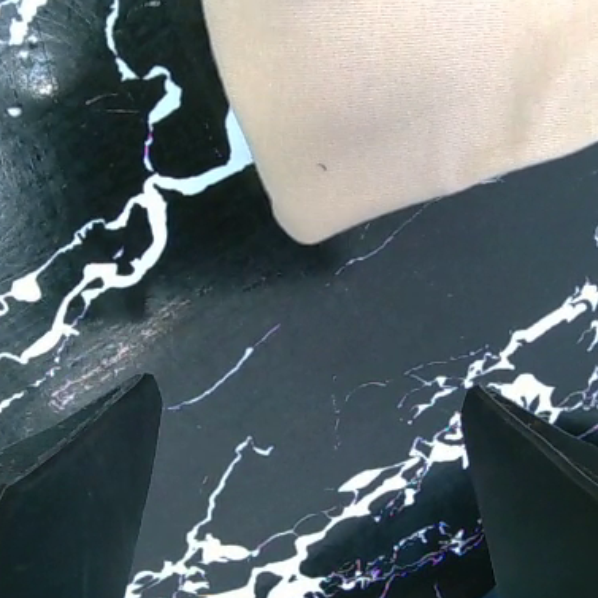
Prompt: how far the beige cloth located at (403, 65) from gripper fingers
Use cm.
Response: 7.8 centimetres in a straight line.

